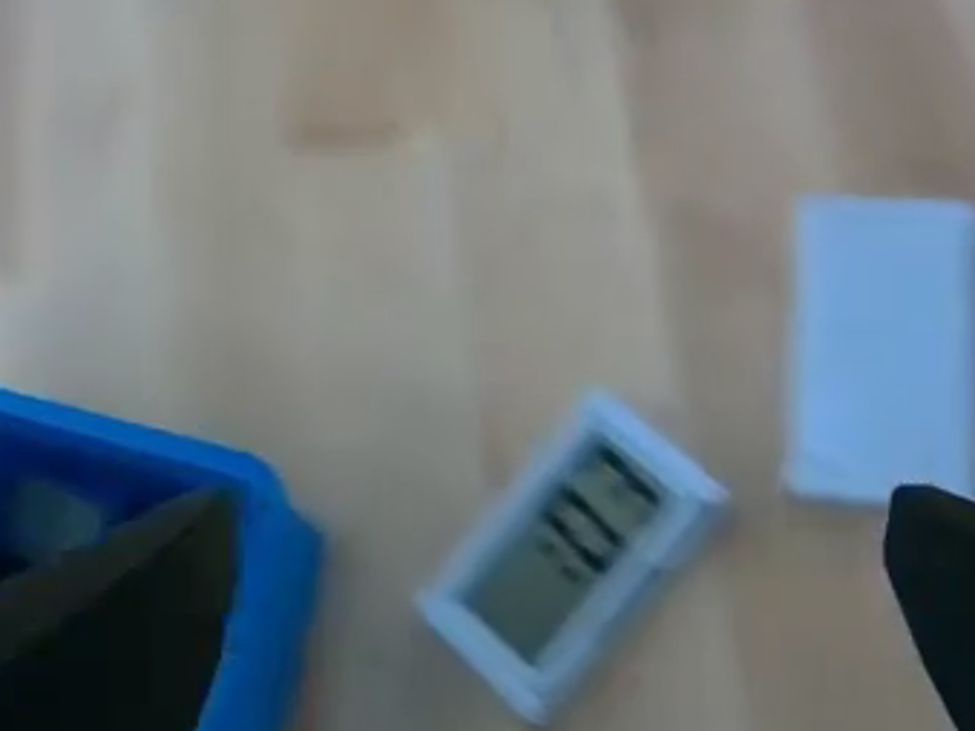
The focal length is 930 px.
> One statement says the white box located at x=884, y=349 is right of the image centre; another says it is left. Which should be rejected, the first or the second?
The second
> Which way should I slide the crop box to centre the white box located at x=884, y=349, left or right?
Right
